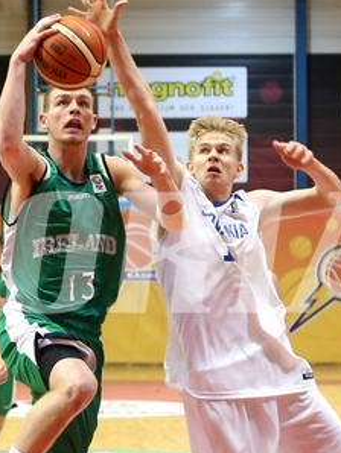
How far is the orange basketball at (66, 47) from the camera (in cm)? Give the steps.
Opposite edges: (70, 14), (70, 90)
Actual size: about 30.6 cm
Size in the image = 90 - 14 = 76 px
Focal length: about 1250 px
Depth = focal length * actual size / size in the image = 1250 * 30.6 / 76 = 503.3 cm
